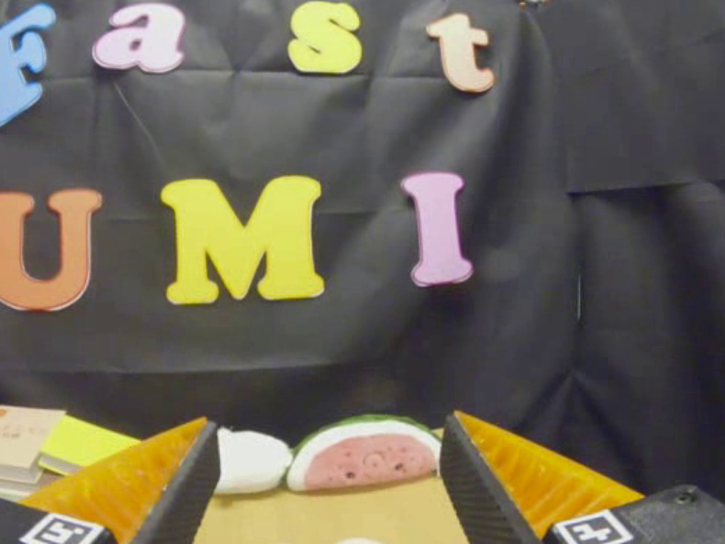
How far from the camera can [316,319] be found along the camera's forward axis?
996mm

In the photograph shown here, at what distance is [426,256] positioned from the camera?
1.063m

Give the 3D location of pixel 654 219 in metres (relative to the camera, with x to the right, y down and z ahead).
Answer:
(0.674, -0.126, 0.863)

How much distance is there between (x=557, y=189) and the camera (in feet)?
3.692

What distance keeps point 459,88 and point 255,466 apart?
109.4 centimetres

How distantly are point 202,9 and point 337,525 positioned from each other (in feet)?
4.215

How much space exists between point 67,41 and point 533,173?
1.275 m

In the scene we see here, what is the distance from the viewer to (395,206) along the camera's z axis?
104.6 centimetres

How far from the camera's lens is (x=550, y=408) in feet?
3.736

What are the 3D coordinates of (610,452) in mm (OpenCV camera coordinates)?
(654, 550, 950)

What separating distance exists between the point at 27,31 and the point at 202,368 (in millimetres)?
1077

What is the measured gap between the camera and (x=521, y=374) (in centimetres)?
112.5

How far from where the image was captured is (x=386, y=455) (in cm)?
72.9

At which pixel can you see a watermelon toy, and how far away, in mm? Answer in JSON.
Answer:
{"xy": [363, 455], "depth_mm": 721}

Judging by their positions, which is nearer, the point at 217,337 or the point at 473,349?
the point at 217,337

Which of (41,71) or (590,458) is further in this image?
(590,458)

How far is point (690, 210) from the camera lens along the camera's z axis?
2.498 ft

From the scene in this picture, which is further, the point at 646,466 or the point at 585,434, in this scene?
the point at 585,434
